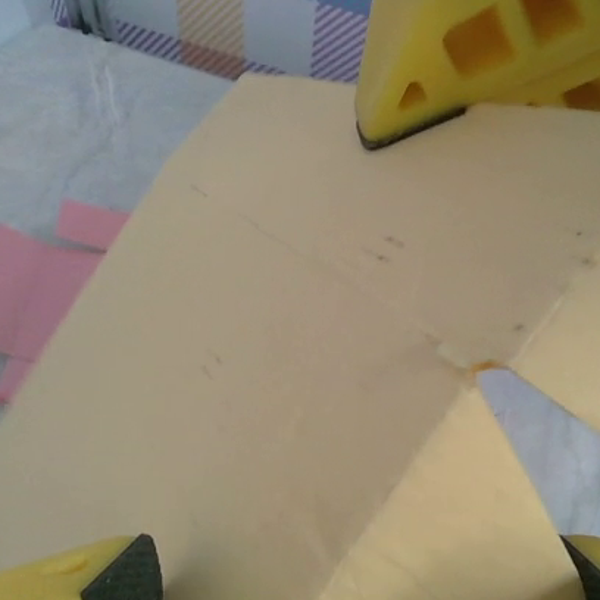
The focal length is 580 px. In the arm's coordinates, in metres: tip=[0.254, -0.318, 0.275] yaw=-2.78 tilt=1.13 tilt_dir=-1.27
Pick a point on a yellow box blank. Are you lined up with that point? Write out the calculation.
Yellow box blank: pixel (324, 333)
Spot straight below the gripper: (349, 567)
Gap right in the image: about -0.007 m
Gap up in the image: about 0.029 m
Image right, in the arm's axes = (cos(yaw), sin(yaw)) = (cos(-2.78), sin(-2.78)) = (-0.935, -0.354)
Image up, in the arm's axes = (-sin(yaw), cos(yaw)) = (0.354, -0.935)
Move = gap right * image right + gap up * image up = -0.007 * (-0.935, -0.354) + 0.029 * (0.354, -0.935) = (0.017, -0.025) m
Target = tip + move = (0.254, -0.318) + (0.017, -0.025) = (0.271, -0.343) m
Length of the move = sqrt(0.017^2 + (-0.025)^2) = 0.030 m
Lined up (within 0.02 m)? 0.030 >= 0.02, so no
